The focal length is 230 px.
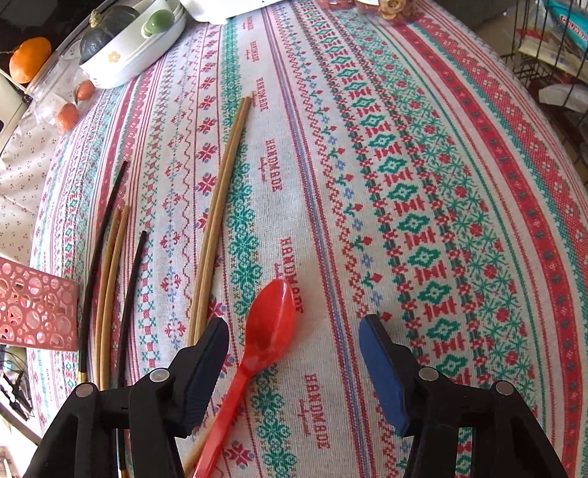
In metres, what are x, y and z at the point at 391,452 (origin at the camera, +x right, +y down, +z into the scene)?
(0.047, 0.100, 0.097)

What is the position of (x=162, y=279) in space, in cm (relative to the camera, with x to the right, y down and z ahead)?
(-8.9, 2.2, 16.6)

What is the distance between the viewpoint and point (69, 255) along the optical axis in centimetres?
21.6

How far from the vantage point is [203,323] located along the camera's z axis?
0.145m

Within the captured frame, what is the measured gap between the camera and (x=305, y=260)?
14.0 centimetres

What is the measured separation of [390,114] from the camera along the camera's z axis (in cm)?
14.9

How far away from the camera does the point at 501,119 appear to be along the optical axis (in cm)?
12.2

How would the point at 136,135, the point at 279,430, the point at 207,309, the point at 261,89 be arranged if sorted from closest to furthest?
the point at 279,430, the point at 207,309, the point at 261,89, the point at 136,135

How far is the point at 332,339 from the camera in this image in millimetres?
125

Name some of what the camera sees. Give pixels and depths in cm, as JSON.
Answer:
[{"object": "red spoon", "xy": [272, 324], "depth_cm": 12.6}]

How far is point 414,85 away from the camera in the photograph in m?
0.150

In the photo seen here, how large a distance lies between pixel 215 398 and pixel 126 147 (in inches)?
9.69

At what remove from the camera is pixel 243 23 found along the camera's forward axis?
0.770 ft

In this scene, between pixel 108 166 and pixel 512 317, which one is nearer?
pixel 512 317

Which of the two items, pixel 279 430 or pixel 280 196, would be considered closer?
pixel 279 430

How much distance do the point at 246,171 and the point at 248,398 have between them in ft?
0.445

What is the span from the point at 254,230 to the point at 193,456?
14.9 centimetres

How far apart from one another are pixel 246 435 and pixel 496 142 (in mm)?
222
